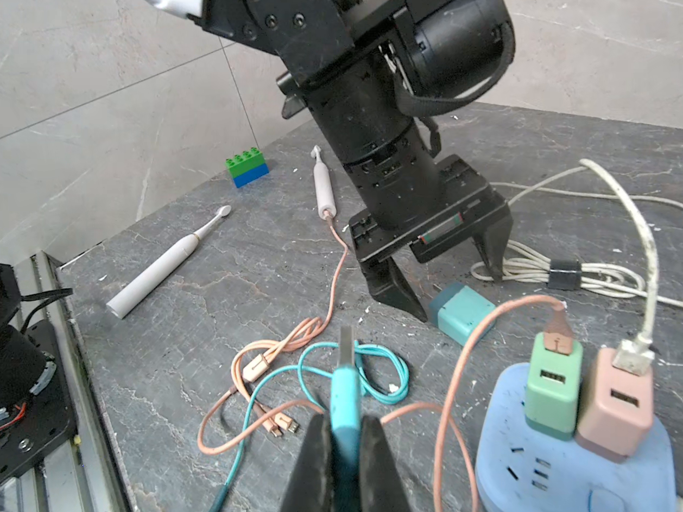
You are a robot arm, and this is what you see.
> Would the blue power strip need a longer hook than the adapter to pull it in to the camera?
no
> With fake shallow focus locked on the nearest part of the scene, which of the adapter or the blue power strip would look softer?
the adapter
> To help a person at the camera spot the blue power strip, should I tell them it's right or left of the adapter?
right
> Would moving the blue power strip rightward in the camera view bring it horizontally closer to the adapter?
no
